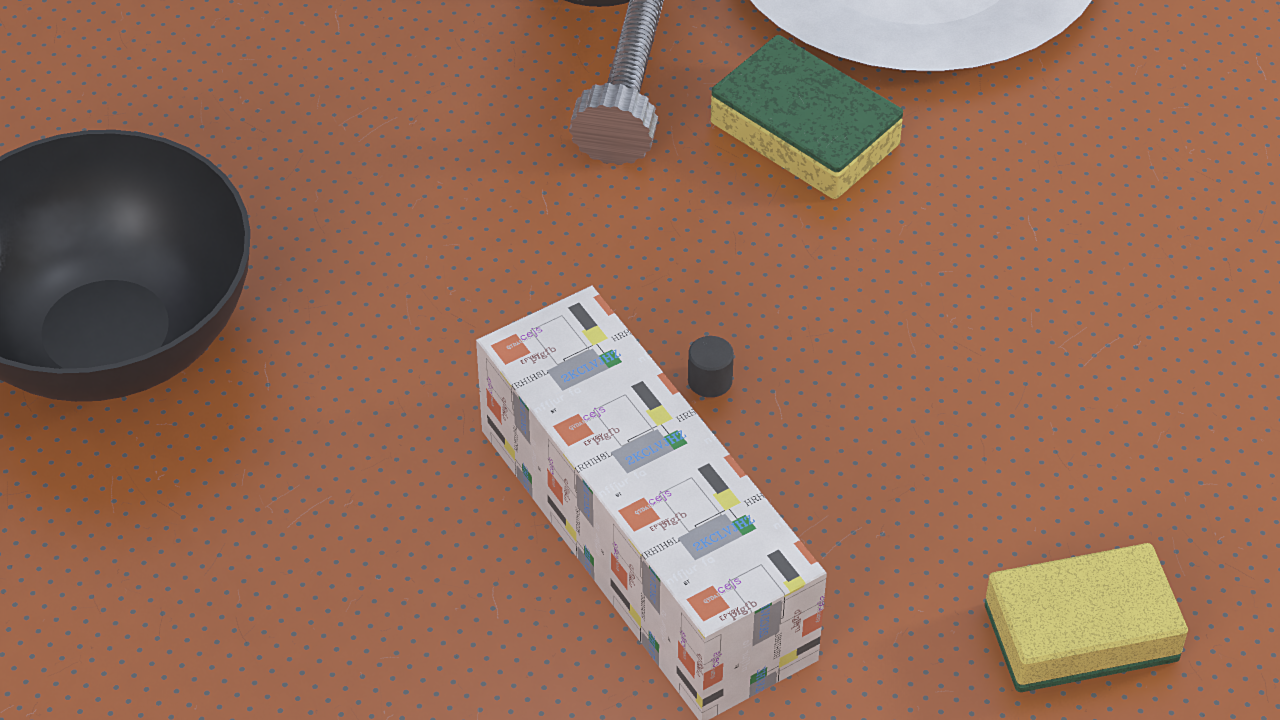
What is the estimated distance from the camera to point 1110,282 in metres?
1.544

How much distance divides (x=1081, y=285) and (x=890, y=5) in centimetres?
23.8

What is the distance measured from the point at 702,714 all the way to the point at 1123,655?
0.209 meters

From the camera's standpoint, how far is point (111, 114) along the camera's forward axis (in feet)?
5.325

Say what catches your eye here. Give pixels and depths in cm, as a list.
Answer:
- bowl [113, 262]: 154.1 cm
- cylinder [710, 366]: 147.2 cm

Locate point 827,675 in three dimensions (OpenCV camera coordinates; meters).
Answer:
(0.093, 0.156, 1.380)

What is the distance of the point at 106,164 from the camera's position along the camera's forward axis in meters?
1.529

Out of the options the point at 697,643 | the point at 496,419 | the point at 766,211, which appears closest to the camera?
the point at 697,643

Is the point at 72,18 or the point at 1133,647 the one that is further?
the point at 72,18

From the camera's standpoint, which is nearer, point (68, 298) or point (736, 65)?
point (68, 298)

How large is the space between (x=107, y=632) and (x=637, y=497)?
27.7 centimetres

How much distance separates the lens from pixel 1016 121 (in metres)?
1.622

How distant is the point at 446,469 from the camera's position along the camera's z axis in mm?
1460

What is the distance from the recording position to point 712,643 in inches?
51.61

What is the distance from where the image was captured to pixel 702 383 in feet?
4.861

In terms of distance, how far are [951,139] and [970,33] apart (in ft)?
0.260

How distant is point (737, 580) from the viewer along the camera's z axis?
132.2 cm

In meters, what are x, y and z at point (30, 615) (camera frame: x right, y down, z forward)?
(-0.306, 0.128, 1.401)
